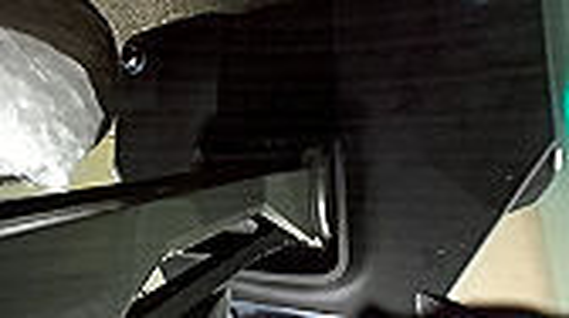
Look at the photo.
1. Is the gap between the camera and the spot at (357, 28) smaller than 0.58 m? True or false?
True
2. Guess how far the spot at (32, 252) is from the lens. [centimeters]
About 9.8 cm
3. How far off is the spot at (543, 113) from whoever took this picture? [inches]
About 12.7 in
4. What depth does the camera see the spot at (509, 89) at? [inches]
About 13.3 in
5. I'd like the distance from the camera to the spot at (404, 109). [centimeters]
About 37.5 cm
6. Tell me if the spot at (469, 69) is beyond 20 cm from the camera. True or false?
True
